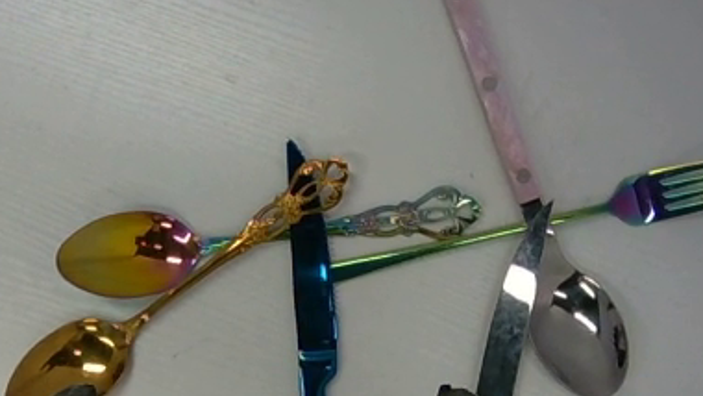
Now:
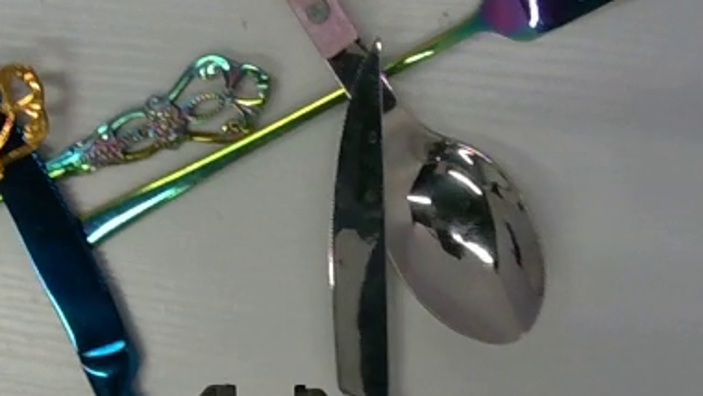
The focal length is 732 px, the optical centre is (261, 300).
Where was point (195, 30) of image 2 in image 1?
[439, 171]
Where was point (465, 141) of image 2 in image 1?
[589, 275]
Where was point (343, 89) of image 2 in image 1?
[524, 225]
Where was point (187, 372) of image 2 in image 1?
[365, 388]
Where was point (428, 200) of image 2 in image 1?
[565, 298]
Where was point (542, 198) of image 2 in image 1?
[628, 323]
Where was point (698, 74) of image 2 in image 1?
out of view
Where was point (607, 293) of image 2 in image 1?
out of view
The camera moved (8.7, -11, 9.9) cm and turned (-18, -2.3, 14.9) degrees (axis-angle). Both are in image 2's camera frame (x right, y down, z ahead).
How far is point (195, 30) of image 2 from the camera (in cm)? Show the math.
In image 1: (439, 171)
Lens distortion: small
With the camera's turn undone = (439, 171) rotated by (18, 2.3, -14.9) degrees = (418, -144)
Shift in x = 418 − 195 = 223 px
Pixels from centre = 418 − 261 = 157 px
Depth = (focal length × move right − pixels from centre × move ahead) ÷ shift = (732 × 8.7 − 157 × 9.9) ÷ 223 = (6368.4 − 1554.3) ÷ 223 = 4814.1 ÷ 223 = 21.6 cm
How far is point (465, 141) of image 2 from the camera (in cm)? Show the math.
In image 1: (589, 275)
Lens distortion: small
With the camera's turn undone = (589, 275) rotated by (18, 2.3, -14.9) degrees = (603, -66)
Shift in y = -66 − 141 = -207 px
Pixels from centre = -66 − 300 = -366 px
Depth = (focal length × move down − pixels from centre × move ahead) ÷ shift = (732 × (-11) − (-366) × 9.9) ÷ (-207) = (-8052 − (-3623.4)) ÷ (-207) = -4428.6 ÷ (-207) = 21.4 cm
